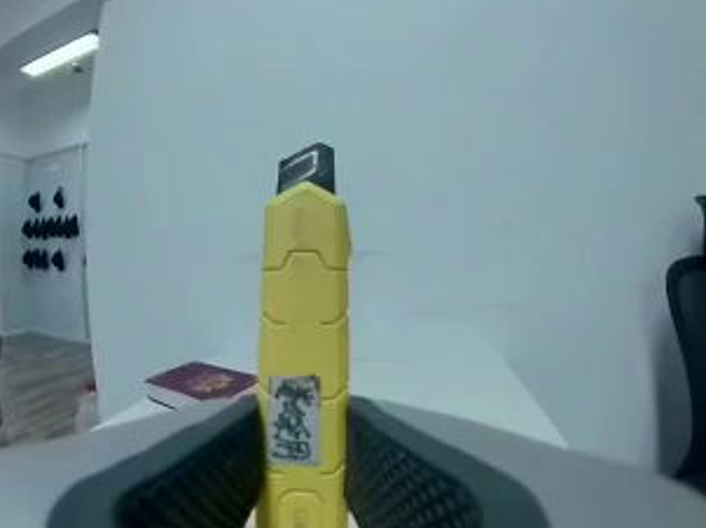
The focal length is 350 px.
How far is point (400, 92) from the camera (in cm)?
92.3
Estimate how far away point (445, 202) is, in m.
0.88
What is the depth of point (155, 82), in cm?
116.7
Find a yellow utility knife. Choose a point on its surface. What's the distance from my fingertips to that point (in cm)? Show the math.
Where the fingertips would meet: at (280, 392), depth: about 10.7 cm
Yellow utility knife: at (300, 274), depth: about 11.0 cm
Forward = object depth - fingertip depth = 11.0 - 10.7 = 0.3 cm
Right of the fingertips: about 0.6 cm
Down from the fingertips: about -3.8 cm
Straight-line distance = sqrt(forward^2 + right^2 + down^2) = sqrt(0.3^2 + 0.6^2 + (-3.8)^2) = 3.9 cm
